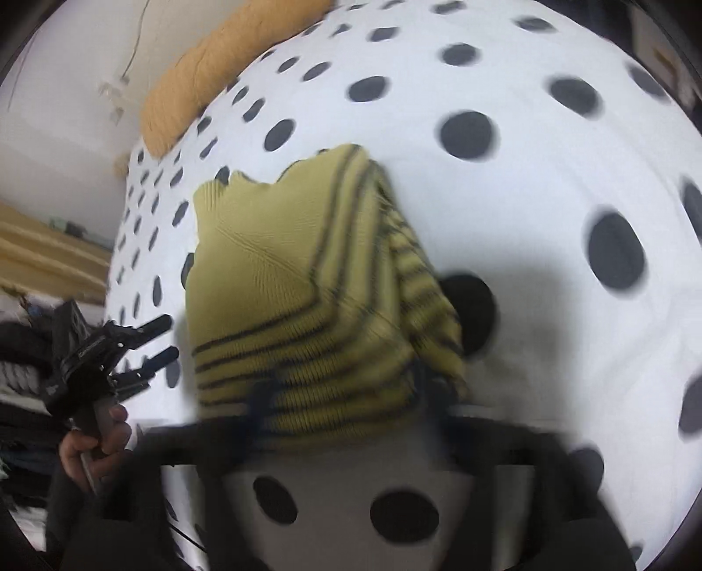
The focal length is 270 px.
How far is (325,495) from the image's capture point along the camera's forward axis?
196mm

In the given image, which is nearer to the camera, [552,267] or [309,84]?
[552,267]

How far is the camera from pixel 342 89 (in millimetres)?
300

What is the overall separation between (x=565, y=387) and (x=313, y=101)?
43.6 centimetres

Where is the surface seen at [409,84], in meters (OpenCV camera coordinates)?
(0.071, -0.247, 0.250)

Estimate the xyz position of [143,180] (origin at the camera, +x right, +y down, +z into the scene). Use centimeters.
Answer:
(-77.5, -41.9, 74.7)

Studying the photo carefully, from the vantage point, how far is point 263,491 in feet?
0.734

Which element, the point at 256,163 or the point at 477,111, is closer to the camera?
the point at 477,111

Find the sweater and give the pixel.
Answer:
[272,263]

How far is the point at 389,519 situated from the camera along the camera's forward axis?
166 mm

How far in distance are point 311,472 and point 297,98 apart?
48.8 cm

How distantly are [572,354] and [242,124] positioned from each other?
1.867 feet

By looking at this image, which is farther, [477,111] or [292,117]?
[292,117]

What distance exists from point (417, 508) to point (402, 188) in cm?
26.7

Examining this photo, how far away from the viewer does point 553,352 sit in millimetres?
143

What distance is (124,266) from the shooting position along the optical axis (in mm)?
602

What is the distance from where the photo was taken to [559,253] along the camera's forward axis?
6.01 inches

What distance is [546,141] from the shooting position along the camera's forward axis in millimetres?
167
